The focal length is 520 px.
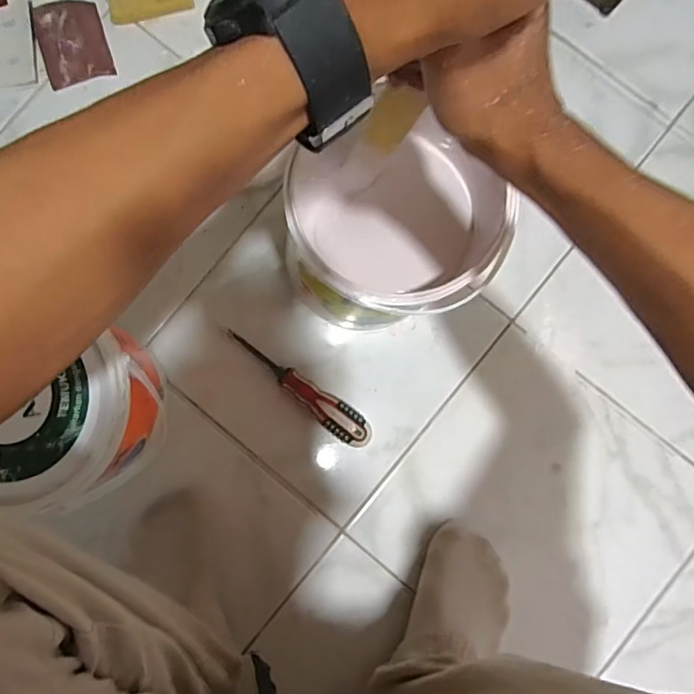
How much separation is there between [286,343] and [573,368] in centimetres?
32.5

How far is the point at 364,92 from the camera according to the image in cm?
19.7

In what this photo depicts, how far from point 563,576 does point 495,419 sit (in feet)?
0.590

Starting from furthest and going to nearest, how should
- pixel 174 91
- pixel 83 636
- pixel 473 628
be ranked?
pixel 473 628
pixel 83 636
pixel 174 91

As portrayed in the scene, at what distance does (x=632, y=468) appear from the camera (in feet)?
2.110

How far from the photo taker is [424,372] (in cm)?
61.1

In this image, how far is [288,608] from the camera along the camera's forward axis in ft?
1.849

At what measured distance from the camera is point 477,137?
275 millimetres

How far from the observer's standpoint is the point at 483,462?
0.610 m

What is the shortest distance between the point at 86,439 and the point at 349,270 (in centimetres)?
29.1

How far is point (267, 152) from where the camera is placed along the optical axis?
0.630ft

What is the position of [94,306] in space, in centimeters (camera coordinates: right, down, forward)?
(-9.0, -1.4, 17.4)

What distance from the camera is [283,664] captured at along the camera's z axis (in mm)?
554

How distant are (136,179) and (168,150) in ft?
0.046

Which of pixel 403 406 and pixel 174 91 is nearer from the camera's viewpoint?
pixel 174 91

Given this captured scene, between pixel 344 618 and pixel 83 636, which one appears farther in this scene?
pixel 344 618

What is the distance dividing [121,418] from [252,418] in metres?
0.205

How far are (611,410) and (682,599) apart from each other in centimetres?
21.4

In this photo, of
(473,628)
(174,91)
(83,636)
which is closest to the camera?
(174,91)

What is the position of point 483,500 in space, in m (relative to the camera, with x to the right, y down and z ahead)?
(0.144, 0.170, 0.605)

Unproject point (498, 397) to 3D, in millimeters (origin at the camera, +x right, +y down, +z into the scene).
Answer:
(161, 57, 616)

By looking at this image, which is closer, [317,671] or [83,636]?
[83,636]

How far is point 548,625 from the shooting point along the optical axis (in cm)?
58.7
